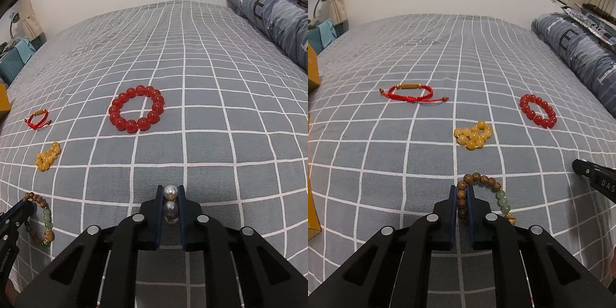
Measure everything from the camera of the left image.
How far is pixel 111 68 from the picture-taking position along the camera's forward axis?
251 mm

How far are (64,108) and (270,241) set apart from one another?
32.8 cm

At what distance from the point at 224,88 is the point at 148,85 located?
0.361 ft

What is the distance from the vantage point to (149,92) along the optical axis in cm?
17.9

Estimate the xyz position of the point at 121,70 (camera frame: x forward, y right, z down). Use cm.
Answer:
(23.7, -6.4, -15.5)

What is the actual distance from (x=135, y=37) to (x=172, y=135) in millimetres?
421

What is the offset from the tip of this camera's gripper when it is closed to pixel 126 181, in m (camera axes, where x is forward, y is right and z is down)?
(0.004, -0.043, -0.012)

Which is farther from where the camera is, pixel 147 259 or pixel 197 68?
pixel 197 68

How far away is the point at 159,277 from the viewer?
3.51 inches

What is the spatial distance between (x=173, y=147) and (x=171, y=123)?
0.030 m

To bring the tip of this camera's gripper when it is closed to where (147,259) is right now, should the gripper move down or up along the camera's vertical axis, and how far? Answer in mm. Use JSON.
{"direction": "down", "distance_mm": 51}

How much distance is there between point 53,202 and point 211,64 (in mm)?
316

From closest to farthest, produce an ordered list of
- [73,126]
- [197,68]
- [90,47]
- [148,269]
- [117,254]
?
1. [117,254]
2. [148,269]
3. [73,126]
4. [197,68]
5. [90,47]

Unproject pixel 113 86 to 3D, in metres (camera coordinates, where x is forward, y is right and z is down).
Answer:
(0.209, -0.068, -0.106)

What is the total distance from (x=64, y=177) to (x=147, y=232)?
125 mm

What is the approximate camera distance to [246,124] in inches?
5.47

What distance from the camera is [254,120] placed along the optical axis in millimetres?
140

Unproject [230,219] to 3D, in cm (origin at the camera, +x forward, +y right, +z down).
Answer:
(10.2, 6.4, 5.6)

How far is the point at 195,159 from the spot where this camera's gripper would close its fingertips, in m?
0.038

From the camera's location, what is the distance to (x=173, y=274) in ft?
0.292

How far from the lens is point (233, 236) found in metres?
0.059

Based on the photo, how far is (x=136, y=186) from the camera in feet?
0.420

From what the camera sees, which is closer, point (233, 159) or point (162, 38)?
point (233, 159)

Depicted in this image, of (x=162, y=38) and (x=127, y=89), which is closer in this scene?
(x=127, y=89)

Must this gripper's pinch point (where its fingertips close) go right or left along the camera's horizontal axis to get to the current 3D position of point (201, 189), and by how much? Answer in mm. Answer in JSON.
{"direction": "right", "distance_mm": 23}

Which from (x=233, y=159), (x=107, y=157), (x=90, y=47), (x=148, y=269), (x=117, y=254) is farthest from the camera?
(x=90, y=47)

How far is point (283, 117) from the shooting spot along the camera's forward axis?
13.5 cm
